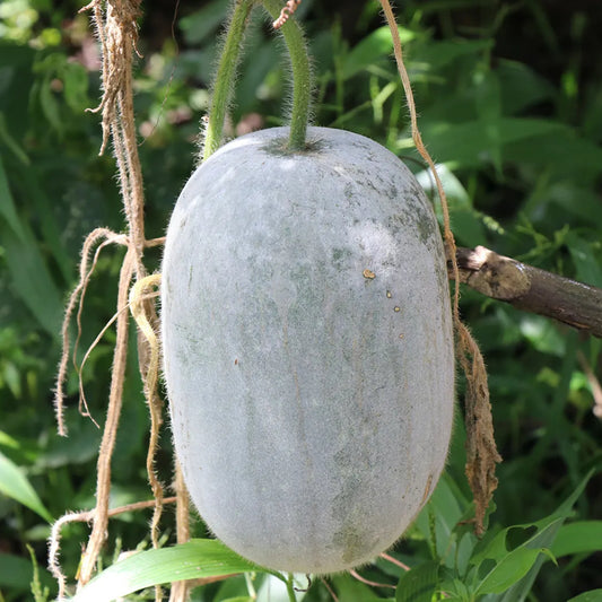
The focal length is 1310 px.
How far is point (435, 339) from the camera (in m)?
0.787
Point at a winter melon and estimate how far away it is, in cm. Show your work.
Location: (307, 348)
Opposite edges: (287, 131), (317, 572)
Size in the image = √((317 − 287)² + (572 − 131)²) = 442 px
True size ≈ 25.9 cm
Distance = focal length × true size / size in the image = 1310 × 25.9 / 442 = 76.8 cm
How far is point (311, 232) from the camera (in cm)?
75.2
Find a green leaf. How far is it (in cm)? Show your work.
Location: (165, 568)
Opposite edges: (77, 593), (262, 568)
Size in the image = √((262 − 77)² + (593 − 568)²) = 187 px
True size ≈ 13.0 cm
Distance = focal length × true size / size in the image = 1310 × 13.0 / 187 = 91.1 cm
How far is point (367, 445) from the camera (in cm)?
76.8
